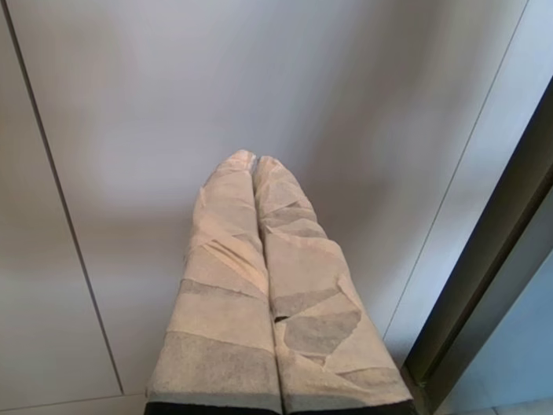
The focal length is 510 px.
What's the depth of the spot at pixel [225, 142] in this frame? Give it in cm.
52.0 cm

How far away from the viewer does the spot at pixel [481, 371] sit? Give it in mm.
909 mm

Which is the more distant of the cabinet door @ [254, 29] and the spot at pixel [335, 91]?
the spot at pixel [335, 91]

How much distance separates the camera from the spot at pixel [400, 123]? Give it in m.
0.565 m

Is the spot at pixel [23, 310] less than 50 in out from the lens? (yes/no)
yes

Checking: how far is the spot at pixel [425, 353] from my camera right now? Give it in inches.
38.7 in

